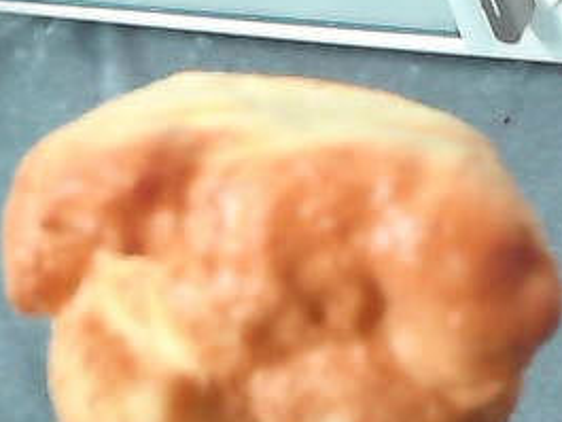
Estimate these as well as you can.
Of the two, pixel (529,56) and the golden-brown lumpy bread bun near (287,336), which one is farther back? Pixel (529,56)
